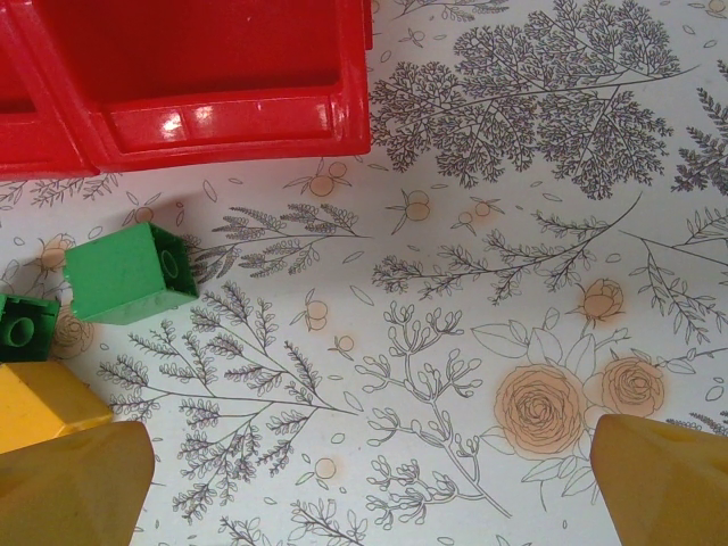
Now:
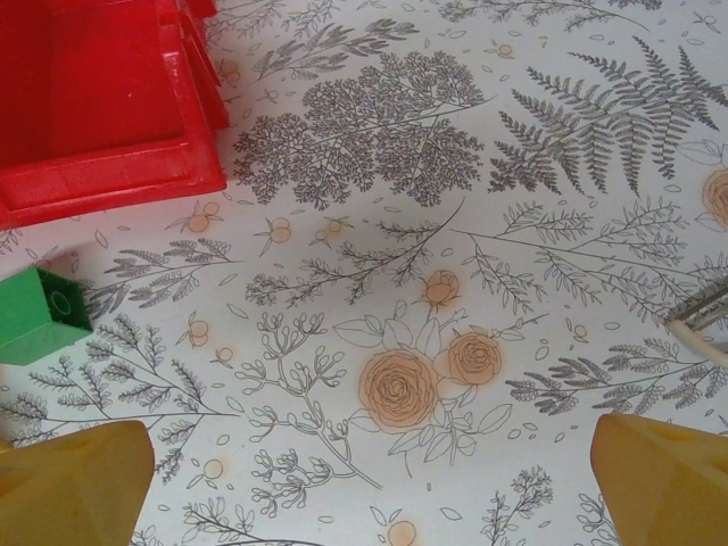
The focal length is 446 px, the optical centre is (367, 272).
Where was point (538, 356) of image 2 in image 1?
[710, 396]
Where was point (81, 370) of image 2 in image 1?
[184, 338]
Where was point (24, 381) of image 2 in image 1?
[124, 342]
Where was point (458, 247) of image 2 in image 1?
[628, 253]
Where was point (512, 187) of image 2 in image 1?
[702, 187]
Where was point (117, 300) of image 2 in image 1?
[226, 265]
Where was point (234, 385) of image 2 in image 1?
[354, 379]
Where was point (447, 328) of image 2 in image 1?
[604, 348]
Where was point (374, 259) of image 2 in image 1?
[526, 256]
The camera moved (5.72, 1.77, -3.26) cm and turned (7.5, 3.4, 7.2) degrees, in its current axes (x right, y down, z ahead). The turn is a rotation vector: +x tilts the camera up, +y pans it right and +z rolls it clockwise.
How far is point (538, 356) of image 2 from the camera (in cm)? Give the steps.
Match in image 1: (710, 396)
Lens distortion: small
Without the rotation = (710, 396) rotated by (-7.5, -3.4, -7.2) degrees = (698, 411)
Disparity in x = 698 - 538 = 160 px
Pixels from centre = 698 - 367 = 331 px
Depth = (focal length * move right - pixels from centre * move ahead) / disparity = (446 * 5.72 - 331 * (-3.26)) / 160 = (2551.12 - (-1079.06)) / 160 = 3630.18 / 160 = 22.7 cm
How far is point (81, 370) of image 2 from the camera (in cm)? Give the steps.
Match in image 1: (184, 338)
Lens distortion: small
Without the rotation = (184, 338) rotated by (-7.5, -3.4, -7.2) degrees = (160, 428)
Disparity in x = 160 - 81 = 79 px
Pixels from centre = 160 - 367 = -207 px
Depth = (focal length * move right - pixels from centre * move ahead) / disparity = (446 * 5.72 - (-207) * (-3.26)) / 79 = (2551.12 - 674.82) / 79 = 1876.3 / 79 = 23.8 cm
